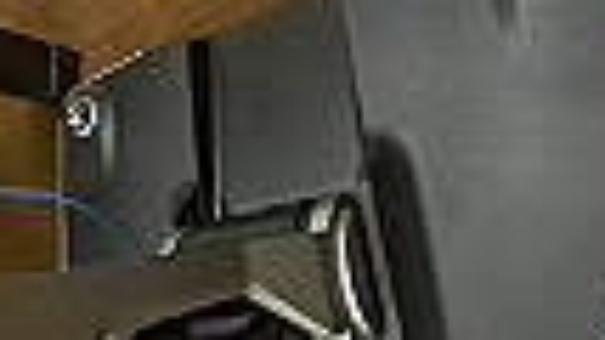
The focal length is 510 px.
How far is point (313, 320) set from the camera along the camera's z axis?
0.345 m

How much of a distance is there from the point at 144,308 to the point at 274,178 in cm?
33.0

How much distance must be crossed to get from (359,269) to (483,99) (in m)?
0.172

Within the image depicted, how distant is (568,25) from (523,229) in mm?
159

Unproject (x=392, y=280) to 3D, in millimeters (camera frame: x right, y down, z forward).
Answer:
(72, 89, 422)

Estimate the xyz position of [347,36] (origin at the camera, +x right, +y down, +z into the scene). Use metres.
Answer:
(0.041, -0.125, 0.490)

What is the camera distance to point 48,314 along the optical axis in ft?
0.570

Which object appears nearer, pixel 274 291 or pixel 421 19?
pixel 274 291

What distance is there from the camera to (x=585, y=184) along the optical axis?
39.2 centimetres

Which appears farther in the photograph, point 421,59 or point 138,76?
point 138,76

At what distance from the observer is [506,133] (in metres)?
0.420

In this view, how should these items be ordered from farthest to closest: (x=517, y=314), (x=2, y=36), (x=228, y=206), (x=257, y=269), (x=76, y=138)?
(x=2, y=36)
(x=76, y=138)
(x=228, y=206)
(x=517, y=314)
(x=257, y=269)

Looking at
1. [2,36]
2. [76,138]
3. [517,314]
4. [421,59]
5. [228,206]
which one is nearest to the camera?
[517,314]

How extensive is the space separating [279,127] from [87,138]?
26.9cm

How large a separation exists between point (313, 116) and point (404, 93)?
0.110 m

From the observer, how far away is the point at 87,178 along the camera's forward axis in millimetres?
632

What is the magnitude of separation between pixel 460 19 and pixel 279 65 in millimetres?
204

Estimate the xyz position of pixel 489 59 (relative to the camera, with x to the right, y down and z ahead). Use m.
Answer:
(0.150, -0.090, 0.434)

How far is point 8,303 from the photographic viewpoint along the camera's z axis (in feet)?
0.529

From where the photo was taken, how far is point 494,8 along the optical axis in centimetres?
43.8

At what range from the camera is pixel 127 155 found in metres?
0.607

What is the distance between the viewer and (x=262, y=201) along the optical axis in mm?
542

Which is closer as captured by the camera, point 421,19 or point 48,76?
point 421,19
